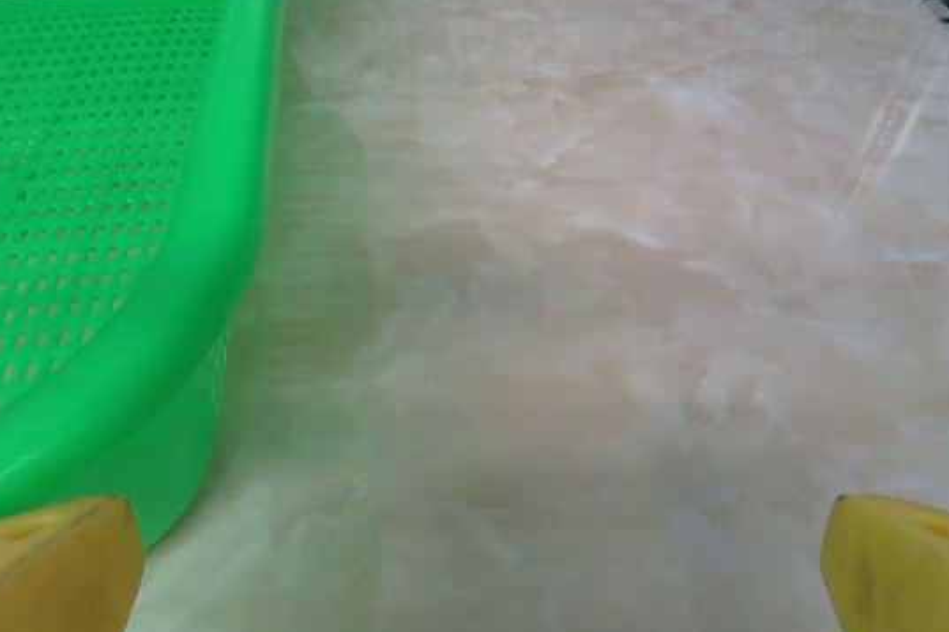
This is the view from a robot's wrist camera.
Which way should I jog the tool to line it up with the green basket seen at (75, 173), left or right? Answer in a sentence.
Compared with the jaws, the green basket seen at (75, 173) is off to the left.

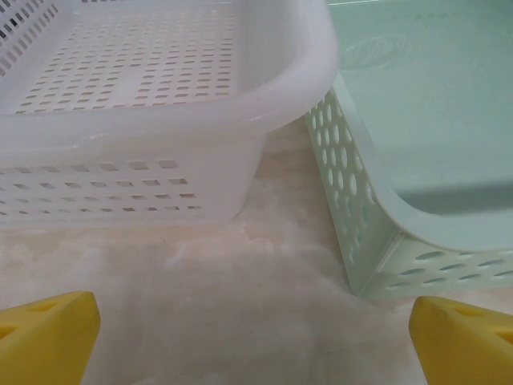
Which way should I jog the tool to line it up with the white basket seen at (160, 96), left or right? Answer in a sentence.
Compared with the jaws, the white basket seen at (160, 96) is off to the left.

